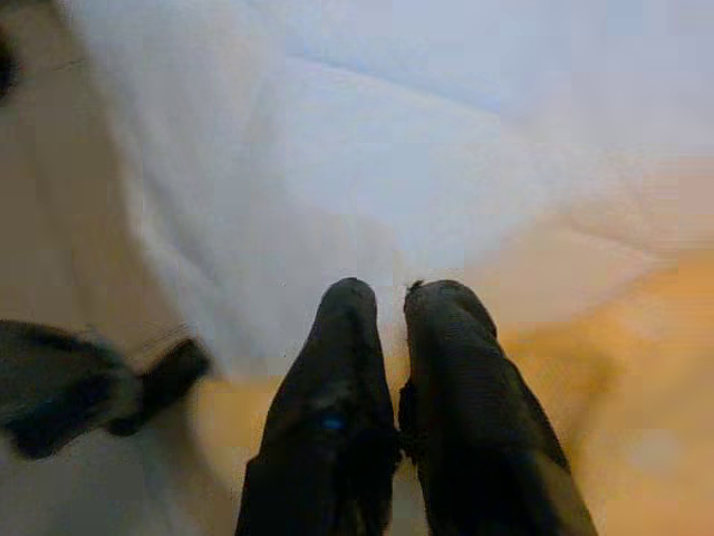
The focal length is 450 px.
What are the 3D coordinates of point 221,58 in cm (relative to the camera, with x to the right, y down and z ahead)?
(-5.4, -8.6, 18.2)

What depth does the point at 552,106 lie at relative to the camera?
137 mm

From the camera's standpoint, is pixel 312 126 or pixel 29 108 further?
pixel 29 108

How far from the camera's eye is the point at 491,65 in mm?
144

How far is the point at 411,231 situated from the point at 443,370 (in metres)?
0.073

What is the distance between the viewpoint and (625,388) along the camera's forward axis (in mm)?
87

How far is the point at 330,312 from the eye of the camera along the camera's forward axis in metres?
0.083

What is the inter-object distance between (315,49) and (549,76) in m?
0.082

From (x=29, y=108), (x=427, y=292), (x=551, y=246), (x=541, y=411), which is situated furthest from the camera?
(x=29, y=108)

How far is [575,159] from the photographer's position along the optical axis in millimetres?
132

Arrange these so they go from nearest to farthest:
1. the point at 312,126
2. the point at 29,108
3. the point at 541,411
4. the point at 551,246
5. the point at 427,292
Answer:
the point at 541,411
the point at 427,292
the point at 551,246
the point at 312,126
the point at 29,108

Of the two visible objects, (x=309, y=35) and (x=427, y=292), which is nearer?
(x=427, y=292)

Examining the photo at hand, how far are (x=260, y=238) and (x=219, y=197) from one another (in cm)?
3.1

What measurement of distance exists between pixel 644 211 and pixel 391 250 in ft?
0.237

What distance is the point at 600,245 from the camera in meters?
0.124

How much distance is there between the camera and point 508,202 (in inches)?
5.25

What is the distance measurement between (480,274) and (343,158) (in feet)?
0.200

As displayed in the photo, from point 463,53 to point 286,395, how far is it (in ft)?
0.417

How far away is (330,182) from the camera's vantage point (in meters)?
0.152

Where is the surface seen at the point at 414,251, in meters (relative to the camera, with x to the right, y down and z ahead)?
(0.018, -0.005, 0.134)

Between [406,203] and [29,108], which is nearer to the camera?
[406,203]

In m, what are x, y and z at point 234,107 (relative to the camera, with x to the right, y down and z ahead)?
(-0.048, -0.064, 0.178)

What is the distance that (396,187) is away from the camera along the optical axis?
5.60 inches
